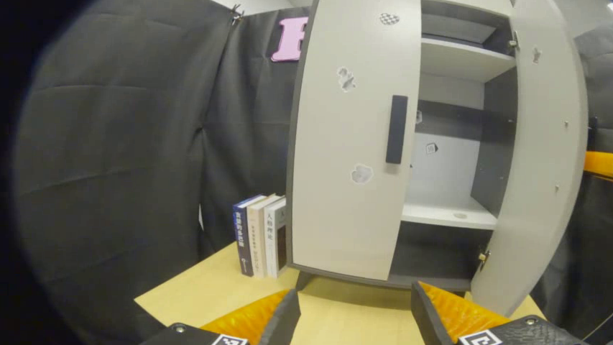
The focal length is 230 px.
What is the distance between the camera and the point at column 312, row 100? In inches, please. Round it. Depth: 19 inches.
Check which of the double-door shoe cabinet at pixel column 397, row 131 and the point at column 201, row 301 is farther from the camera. The point at column 201, row 301 is the more distant one.
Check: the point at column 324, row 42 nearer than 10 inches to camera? no
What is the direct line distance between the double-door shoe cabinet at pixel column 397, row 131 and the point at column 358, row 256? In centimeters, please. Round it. The distance is about 35 centimeters.
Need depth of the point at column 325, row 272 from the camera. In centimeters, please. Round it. Roughly 56 centimeters from the viewpoint.
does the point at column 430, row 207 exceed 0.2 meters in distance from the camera yes
